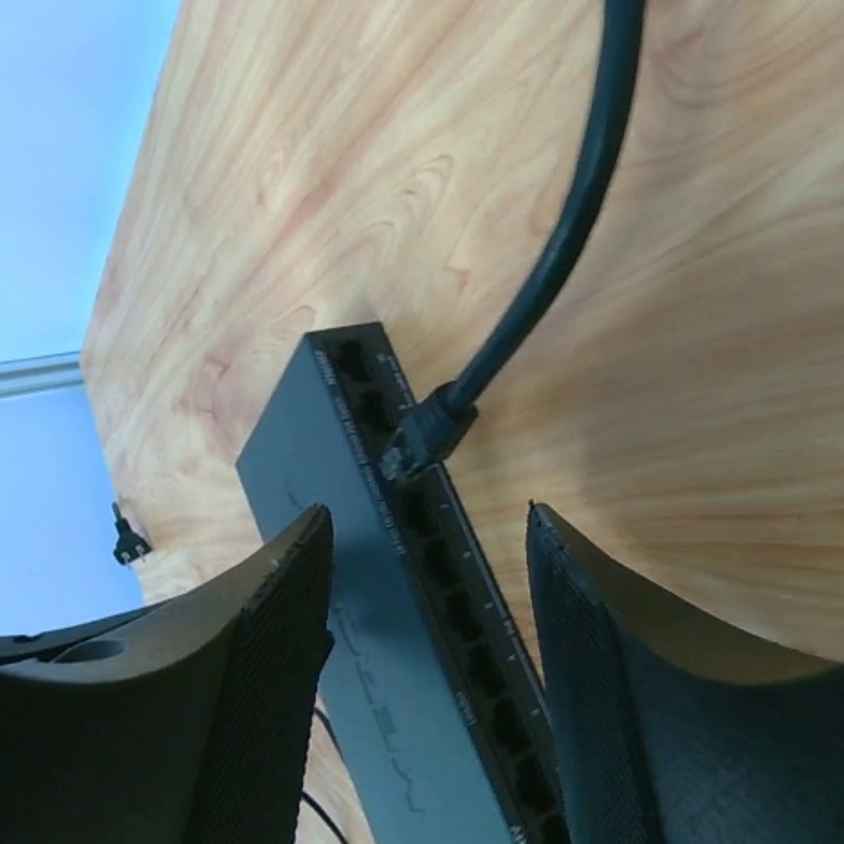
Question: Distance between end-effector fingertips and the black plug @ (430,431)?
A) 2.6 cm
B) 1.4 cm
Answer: A

